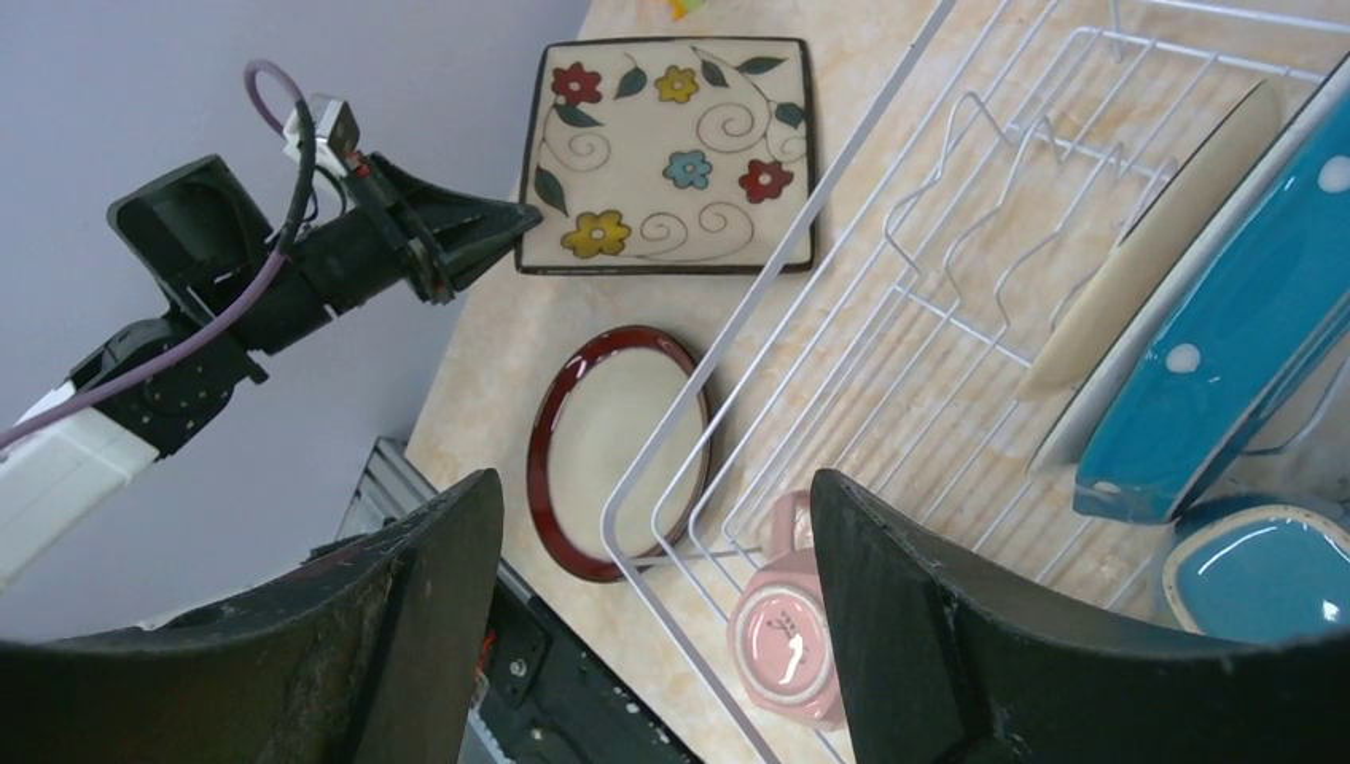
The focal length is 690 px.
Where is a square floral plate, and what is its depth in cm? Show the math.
Location: (667, 179)
Edge pixels: (526, 155), (814, 155)
Apparent size = 814 - 526 = 288 px
Real size: about 21.7 cm
Depth = focal length * real size / apparent size = 690 * 21.7 / 288 = 52.0 cm
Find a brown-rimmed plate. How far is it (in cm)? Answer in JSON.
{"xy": [621, 381], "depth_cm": 57.1}
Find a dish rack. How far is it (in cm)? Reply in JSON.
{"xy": [865, 366], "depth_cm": 44.1}
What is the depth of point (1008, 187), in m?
0.408
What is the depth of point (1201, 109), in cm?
35.2
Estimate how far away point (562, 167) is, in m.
0.521
